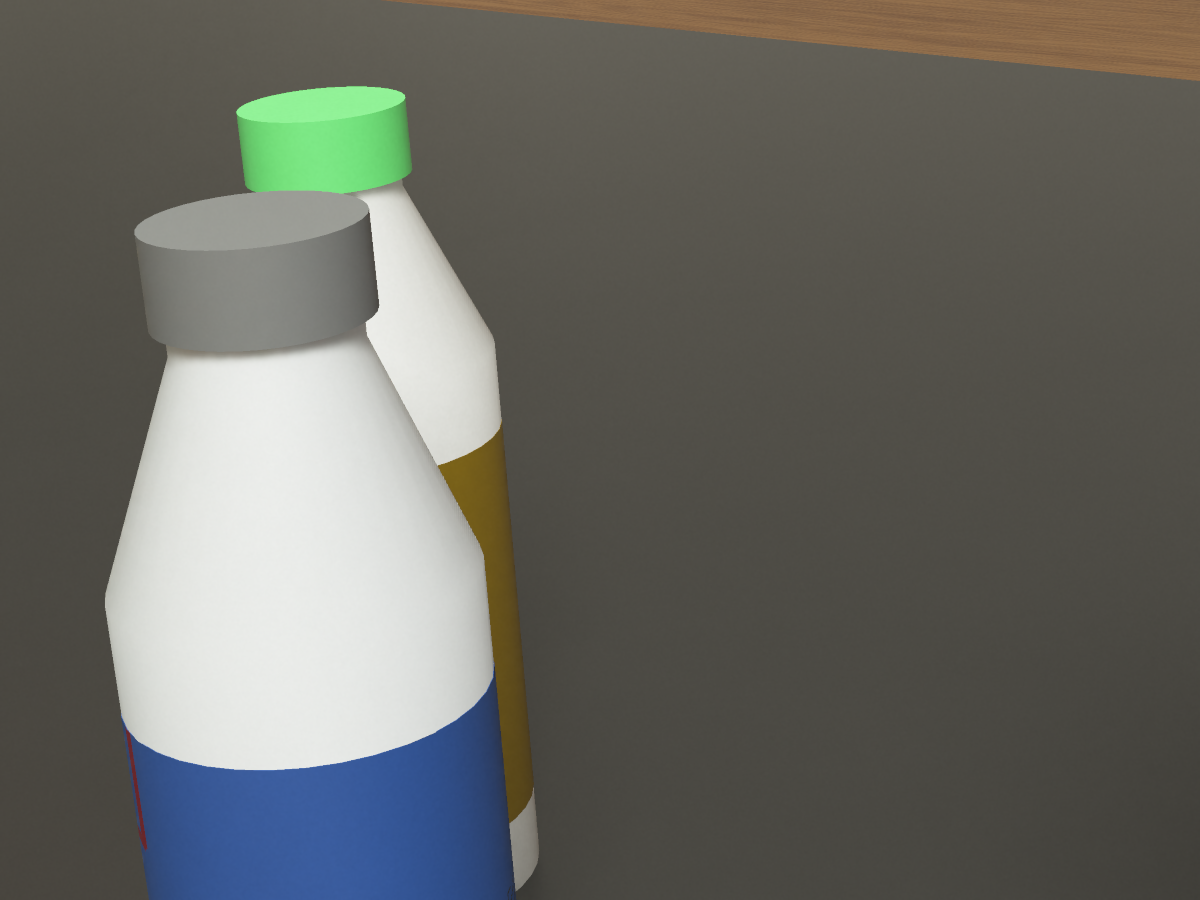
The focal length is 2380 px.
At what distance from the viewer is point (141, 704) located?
0.310 m

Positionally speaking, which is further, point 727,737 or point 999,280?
point 999,280

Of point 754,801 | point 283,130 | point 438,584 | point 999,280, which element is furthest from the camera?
point 999,280

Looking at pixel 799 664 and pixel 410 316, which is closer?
pixel 410 316

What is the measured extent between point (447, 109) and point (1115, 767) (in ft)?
2.434

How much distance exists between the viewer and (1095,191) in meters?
0.934

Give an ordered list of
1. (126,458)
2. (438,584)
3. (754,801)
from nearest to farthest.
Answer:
(438,584) → (754,801) → (126,458)

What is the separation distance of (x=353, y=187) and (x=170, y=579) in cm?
12.8

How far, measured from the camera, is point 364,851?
30.9cm

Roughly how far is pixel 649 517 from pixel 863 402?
0.348 feet

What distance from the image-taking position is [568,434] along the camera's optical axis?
707mm

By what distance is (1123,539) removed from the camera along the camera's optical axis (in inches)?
23.75

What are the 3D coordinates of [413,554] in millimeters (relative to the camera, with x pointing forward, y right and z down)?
(305, -24, 13)

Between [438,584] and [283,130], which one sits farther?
[283,130]

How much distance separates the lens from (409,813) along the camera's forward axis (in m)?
0.310

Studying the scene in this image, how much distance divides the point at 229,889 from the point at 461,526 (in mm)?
56

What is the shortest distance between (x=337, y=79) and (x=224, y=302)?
3.258 ft

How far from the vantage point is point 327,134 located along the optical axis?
1.341ft

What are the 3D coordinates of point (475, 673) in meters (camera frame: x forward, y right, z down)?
(0.316, -0.017, 0.030)

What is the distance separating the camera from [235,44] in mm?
1390

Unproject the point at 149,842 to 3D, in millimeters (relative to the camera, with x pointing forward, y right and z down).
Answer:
(320, -61, 53)

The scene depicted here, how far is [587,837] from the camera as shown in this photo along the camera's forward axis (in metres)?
0.478

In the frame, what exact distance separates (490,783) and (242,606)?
1.85 inches
